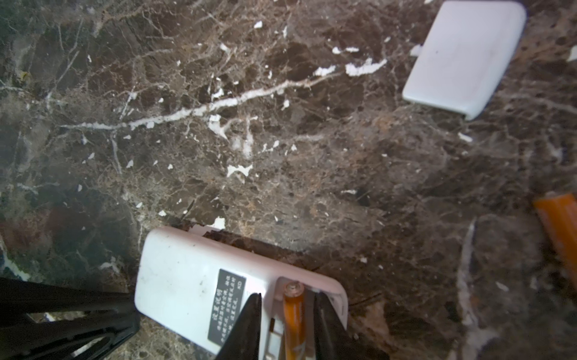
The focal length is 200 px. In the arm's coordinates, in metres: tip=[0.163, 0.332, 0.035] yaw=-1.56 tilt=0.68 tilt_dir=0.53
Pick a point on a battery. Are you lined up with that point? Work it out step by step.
Battery: pixel (293, 314)
Where the gripper would land if lowered straight down: (283, 303)
Gap right in the picture ≈ 0.005 m
Gap up in the picture ≈ -0.004 m
Picture right, in the arm's axes = (cos(yaw), sin(yaw)) = (cos(-1.56), sin(-1.56)) = (0.011, -1.000)
Picture up, in the arm's axes = (-sin(yaw), cos(yaw)) = (1.000, 0.011)
Move = gap right · picture right + gap up · picture up = 0.005 · (0.011, -1.000) + (-0.004) · (1.000, 0.011) = (-0.004, -0.005) m
New position = tip + move = (0.163, 0.332) + (-0.004, -0.005) = (0.159, 0.327) m
Length of the move = √((-0.004)² + (-0.005)²) = 0.006 m
Lined up (within 0.02 m)? 0.006 < 0.02, so yes
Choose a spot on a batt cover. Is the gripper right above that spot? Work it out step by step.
Batt cover: pixel (465, 56)
Where the gripper would land if lowered straight down: (283, 303)
Gap right in the picture ≈ 0.084 m
Gap up in the picture ≈ 0.106 m
Picture right, in the arm's axes = (cos(yaw), sin(yaw)) = (cos(-1.56), sin(-1.56)) = (0.011, -1.000)
Picture up, in the arm's axes = (-sin(yaw), cos(yaw)) = (1.000, 0.011)
Move = gap right · picture right + gap up · picture up = 0.084 · (0.011, -1.000) + 0.106 · (1.000, 0.011) = (0.107, -0.083) m
New position = tip + move = (0.163, 0.332) + (0.107, -0.083) = (0.270, 0.249) m
Length of the move = √(0.107² + (-0.083)²) = 0.135 m
Lined up (within 0.02 m)? 0.135 ≥ 0.02, so no
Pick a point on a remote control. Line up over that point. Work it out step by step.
Remote control: pixel (187, 280)
Where the gripper would land if lowered straight down: (283, 303)
Gap right in the picture ≈ -0.062 m
Gap up in the picture ≈ 0.003 m
Picture right, in the arm's axes = (cos(yaw), sin(yaw)) = (cos(-1.56), sin(-1.56)) = (0.011, -1.000)
Picture up, in the arm's axes = (-sin(yaw), cos(yaw)) = (1.000, 0.011)
Move = gap right · picture right + gap up · picture up = -0.062 · (0.011, -1.000) + 0.003 · (1.000, 0.011) = (0.002, 0.062) m
New position = tip + move = (0.163, 0.332) + (0.002, 0.062) = (0.165, 0.394) m
Length of the move = √(0.002² + 0.062²) = 0.062 m
Already lined up (within 0.02 m)? 0.062 ≥ 0.02, so no
